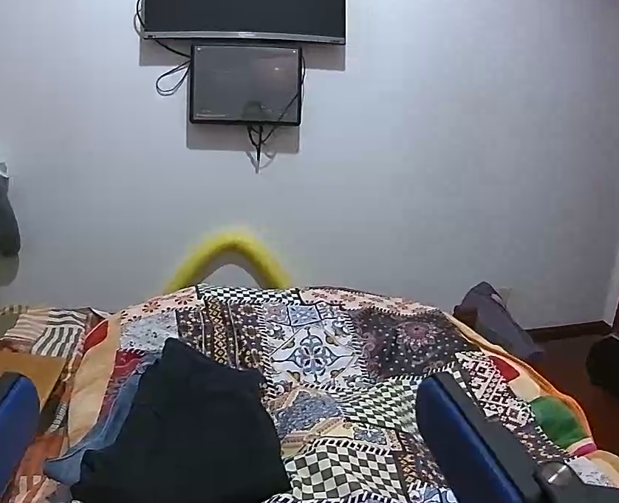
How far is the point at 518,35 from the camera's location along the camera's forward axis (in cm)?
171.9

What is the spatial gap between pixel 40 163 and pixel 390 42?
1.429m

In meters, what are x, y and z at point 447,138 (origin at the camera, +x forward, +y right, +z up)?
(1.781, 0.579, 0.456)

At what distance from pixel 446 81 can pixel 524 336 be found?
1.090 m

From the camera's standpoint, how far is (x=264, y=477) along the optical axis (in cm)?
50.9

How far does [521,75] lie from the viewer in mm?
1772

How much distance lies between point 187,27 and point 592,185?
2027 millimetres

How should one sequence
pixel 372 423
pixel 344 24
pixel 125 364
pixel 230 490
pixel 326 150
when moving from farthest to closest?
pixel 326 150, pixel 344 24, pixel 125 364, pixel 372 423, pixel 230 490

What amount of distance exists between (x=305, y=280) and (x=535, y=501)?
1.753 meters

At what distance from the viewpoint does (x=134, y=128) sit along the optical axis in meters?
1.530

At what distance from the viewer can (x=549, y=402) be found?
0.682 meters

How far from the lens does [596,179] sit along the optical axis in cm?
200.1

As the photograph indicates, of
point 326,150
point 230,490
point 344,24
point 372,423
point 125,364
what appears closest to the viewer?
point 230,490

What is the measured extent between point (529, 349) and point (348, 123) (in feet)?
3.794

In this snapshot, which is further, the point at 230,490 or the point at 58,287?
the point at 58,287

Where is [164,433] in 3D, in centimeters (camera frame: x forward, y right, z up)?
(58.6, -19.8, -26.0)

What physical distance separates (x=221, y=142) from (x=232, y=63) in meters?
0.299

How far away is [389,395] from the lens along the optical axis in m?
0.765

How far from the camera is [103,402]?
660 millimetres

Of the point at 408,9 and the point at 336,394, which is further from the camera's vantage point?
the point at 408,9

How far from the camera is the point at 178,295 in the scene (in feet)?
3.212

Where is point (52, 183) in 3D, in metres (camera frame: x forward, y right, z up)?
(1.510, -0.965, 0.262)

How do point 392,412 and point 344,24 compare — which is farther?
point 344,24
